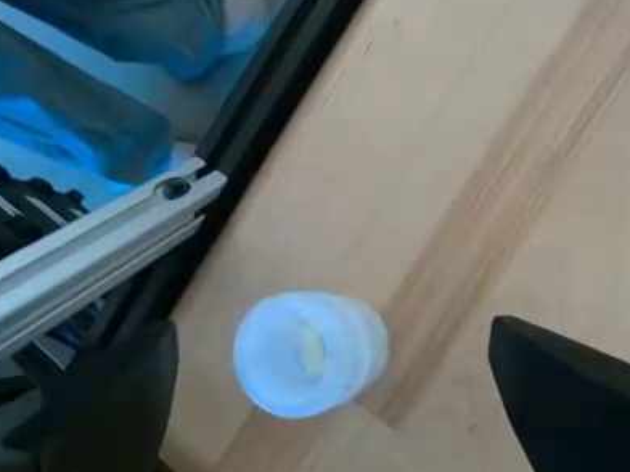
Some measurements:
- How do the point at (616, 466) and the point at (402, 36) compare, which is closer to the camera?
- The point at (616, 466)
- Tell me how far into the scene the point at (328, 190) sits, measured from the camera. Give it in inches. No need to be exact.
- 7 inches
- What depth would a depth sensor at the camera report for the point at (524, 264)? Give it in inches. No need to be exact.
- 7 inches
- In this picture, how far from the camera is the point at (389, 382)? Give it in inches. No need to be exact.
- 7 inches
- From the camera, how far is the point at (206, 177)? Give it in inches. No need to be exact.
- 8 inches
- How far back from the lens is the point at (566, 106)? Give it in inches. No need to be exact.
- 7 inches
- how far is it the point at (389, 382) to the point at (566, 106)
Give it in inches. No need to be exact.
- 4 inches
